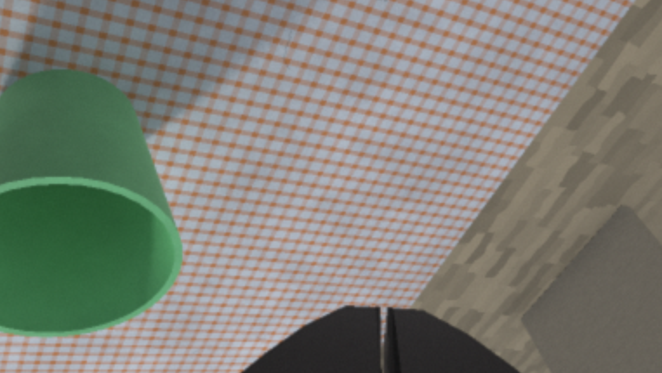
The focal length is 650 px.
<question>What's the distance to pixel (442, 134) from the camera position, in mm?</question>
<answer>Depth: 352 mm.</answer>
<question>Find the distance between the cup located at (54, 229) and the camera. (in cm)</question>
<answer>Maybe 28.3 cm.</answer>
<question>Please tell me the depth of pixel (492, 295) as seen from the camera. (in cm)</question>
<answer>I'd estimate 211.6 cm.</answer>
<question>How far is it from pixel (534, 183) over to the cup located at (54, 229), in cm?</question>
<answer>Best guess: 163.9 cm.</answer>
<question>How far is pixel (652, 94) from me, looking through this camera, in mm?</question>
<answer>Depth: 1655 mm.</answer>
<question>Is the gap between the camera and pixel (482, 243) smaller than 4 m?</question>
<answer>Yes.</answer>
